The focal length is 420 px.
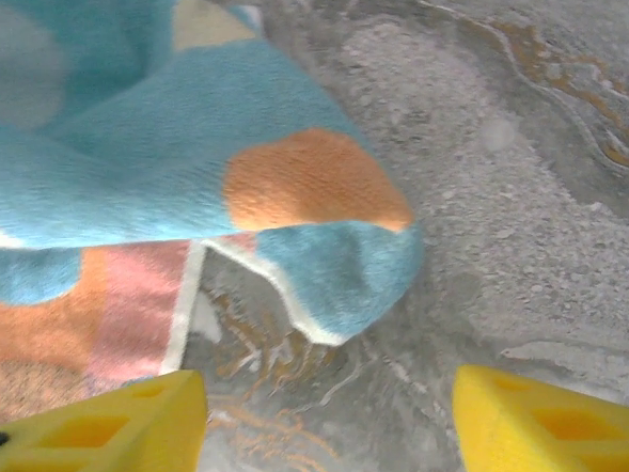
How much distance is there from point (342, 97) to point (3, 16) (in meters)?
0.133

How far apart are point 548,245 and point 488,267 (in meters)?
0.021

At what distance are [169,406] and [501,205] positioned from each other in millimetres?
117

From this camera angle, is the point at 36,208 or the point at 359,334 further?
the point at 359,334

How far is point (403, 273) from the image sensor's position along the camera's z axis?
0.400ft

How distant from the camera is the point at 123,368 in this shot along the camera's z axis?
0.161 m

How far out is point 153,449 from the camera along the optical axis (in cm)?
6.9

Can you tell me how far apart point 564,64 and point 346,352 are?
0.125 m

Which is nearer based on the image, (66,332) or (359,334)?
(359,334)

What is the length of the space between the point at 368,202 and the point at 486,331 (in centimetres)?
7.0

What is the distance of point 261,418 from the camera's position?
0.490 ft

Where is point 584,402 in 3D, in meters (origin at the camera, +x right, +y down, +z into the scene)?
(0.047, 0.029, 0.071)

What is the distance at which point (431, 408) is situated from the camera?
0.138 meters

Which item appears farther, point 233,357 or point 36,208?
point 233,357

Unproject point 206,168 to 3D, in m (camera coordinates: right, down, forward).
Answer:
(-0.026, -0.016, 0.100)

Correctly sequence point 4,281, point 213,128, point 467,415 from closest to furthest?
point 467,415, point 213,128, point 4,281

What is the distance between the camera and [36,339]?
0.169 meters

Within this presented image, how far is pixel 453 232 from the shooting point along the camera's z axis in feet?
0.465

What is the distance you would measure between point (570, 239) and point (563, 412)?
8.1 cm

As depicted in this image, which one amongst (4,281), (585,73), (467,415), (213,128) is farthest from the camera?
(4,281)

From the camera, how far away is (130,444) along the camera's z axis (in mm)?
63

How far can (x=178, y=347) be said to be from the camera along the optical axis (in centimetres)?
15.8

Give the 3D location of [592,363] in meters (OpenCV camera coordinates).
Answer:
(0.088, 0.041, 0.130)
